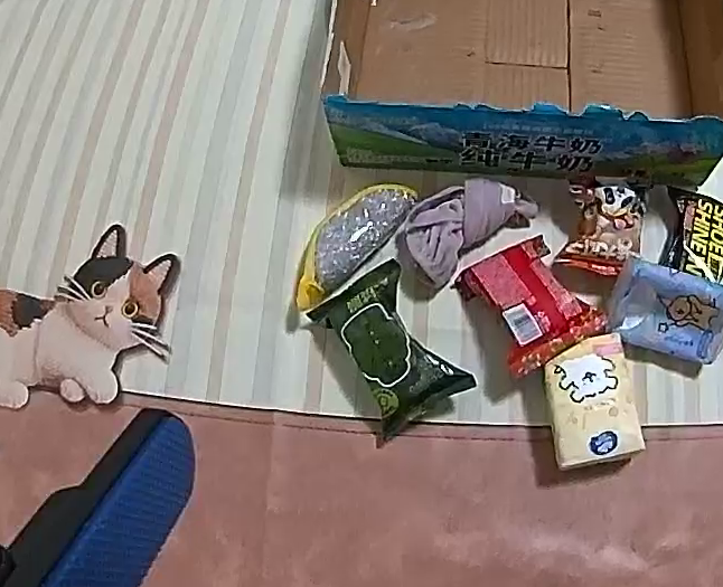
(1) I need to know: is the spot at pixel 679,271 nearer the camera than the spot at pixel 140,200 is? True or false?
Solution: true
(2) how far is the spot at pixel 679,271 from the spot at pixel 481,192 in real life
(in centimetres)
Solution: about 16.2 cm
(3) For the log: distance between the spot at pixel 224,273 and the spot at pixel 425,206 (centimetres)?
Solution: about 17.4 cm
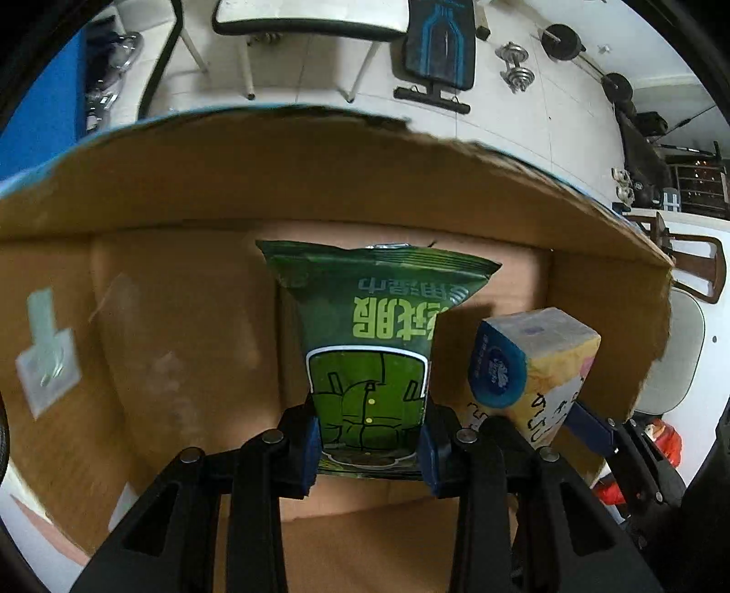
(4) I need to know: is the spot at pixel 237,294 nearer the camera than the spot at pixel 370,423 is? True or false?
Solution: false
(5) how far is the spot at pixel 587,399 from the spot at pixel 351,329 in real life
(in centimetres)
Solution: about 17.7 cm
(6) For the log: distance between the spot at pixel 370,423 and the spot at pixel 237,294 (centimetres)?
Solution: about 8.9 cm
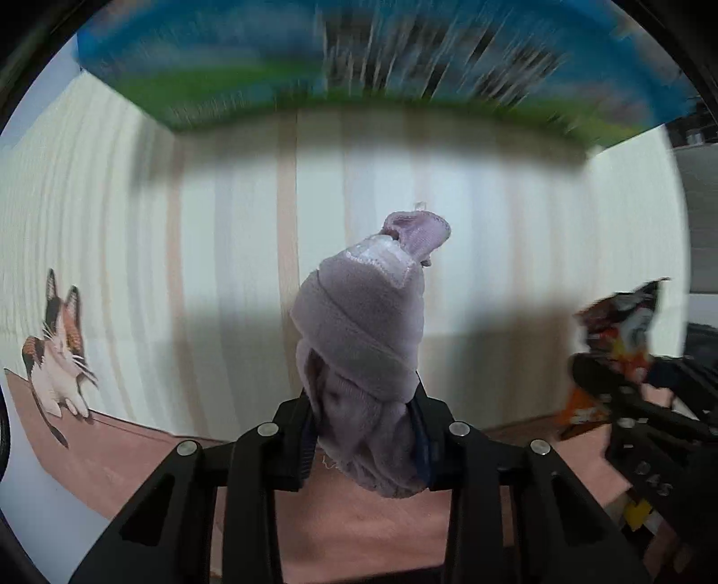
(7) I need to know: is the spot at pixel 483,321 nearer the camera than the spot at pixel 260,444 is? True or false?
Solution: false
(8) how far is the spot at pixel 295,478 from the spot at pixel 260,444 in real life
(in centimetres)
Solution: about 1.5 cm
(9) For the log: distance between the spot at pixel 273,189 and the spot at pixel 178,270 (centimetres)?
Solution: about 8.0 cm
